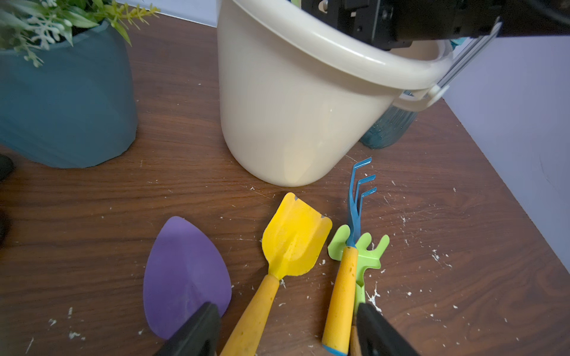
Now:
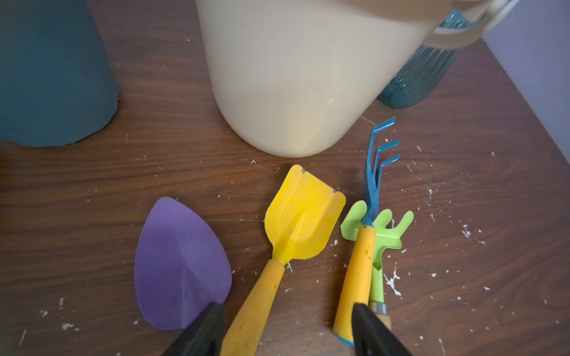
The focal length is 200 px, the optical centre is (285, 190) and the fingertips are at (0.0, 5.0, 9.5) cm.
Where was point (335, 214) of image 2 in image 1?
[323, 237]
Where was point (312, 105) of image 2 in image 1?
[307, 146]
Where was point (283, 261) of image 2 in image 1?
[278, 277]
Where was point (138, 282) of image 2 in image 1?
[146, 294]
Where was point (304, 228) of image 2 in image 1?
[296, 248]
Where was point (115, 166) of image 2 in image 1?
[129, 188]
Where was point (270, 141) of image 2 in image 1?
[268, 172]
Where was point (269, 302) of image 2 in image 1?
[266, 313]
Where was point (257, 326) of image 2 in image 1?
[256, 334]
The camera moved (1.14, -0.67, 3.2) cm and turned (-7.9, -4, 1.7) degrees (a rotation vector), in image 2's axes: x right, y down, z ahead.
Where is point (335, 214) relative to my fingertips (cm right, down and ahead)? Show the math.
Same point in image 1: (323, 237)
Lens distortion: small
With the camera's turn undone = (323, 237) rotated by (7.9, 4, -1.7) degrees = (338, 208)
Shift in y = 208 - 214 = -6 px, too small to triangulate
Depth by eye ≈ 21.6 cm
Right of the camera ≈ 5.4 cm
Down from the camera ≈ 2.4 cm
Offset = (right, down, depth) - fingertips = (5.4, 2.4, 21.6) - (0.0, 5.0, 9.5) = (5.4, -2.6, 12.1) cm
Between the fingers? no
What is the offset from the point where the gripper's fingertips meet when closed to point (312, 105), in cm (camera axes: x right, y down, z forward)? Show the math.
Same point in image 1: (307, 146)
Lens distortion: small
With the camera's turn undone = (307, 146) rotated by (7.9, 4, -1.7) degrees = (321, 114)
Shift in x = 321 - 312 = 9 px, too small to triangulate
Depth by eye ≈ 15.1 cm
Right of the camera ≈ 2.1 cm
Down from the camera ≈ -6.1 cm
Offset = (right, down, depth) - fingertips = (2.1, -6.1, 15.1) - (0.0, 5.0, 9.5) = (2.1, -11.1, 5.6) cm
Between the fingers? no
